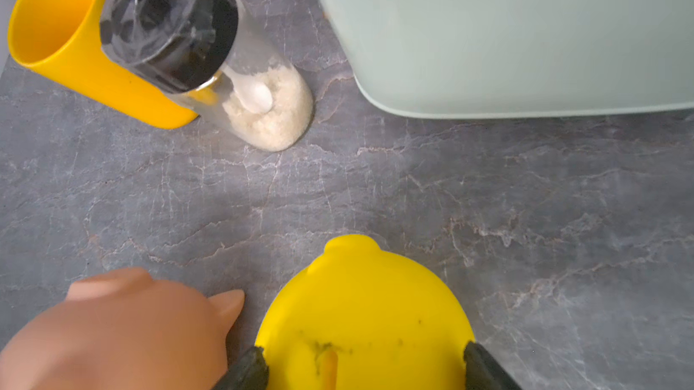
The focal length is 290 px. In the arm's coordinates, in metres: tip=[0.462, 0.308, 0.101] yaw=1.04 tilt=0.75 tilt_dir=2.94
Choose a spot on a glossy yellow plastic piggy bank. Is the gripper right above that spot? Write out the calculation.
Glossy yellow plastic piggy bank: at (362, 318)
Where the gripper would land: (365, 359)
Error right in the image ~ 0.000 m
Error up in the image ~ 0.013 m
Image right, in the arm's axes = (cos(yaw), sin(yaw)) = (cos(1.04), sin(1.04)) = (0.506, 0.862)
Image up, in the arm's axes = (-sin(yaw), cos(yaw)) = (-0.862, 0.506)
Move = error right * image right + error up * image up = 0.000 * (0.506, 0.862) + 0.013 * (-0.862, 0.506) = (-0.011, 0.007) m
Goal = tip + move = (0.462, 0.308) + (-0.011, 0.007) = (0.451, 0.315) m
Length of the move = sqrt((-0.011)**2 + 0.007**2) = 0.013 m
Lined up (within 0.02 m)? 0.013 < 0.02, so yes
